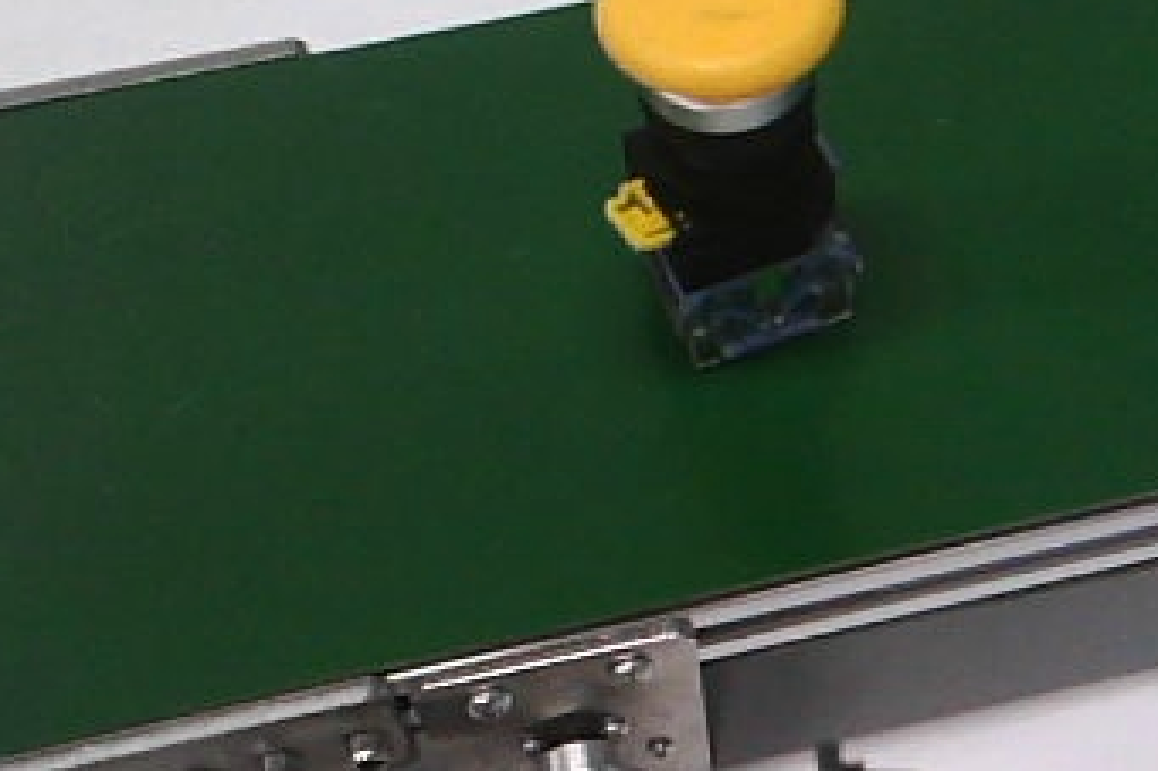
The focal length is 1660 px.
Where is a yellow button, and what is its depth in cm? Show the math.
Pixel: (721, 5)
Edges: (595, 10), (843, 10)
Size in pixels = 843 - 595 = 248 px
True size: about 3.8 cm
Depth = focal length * true size / size in pixels = 1660 * 3.8 / 248 = 25.4 cm
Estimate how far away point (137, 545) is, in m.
0.297
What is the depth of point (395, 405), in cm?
31.1
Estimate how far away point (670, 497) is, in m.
0.298
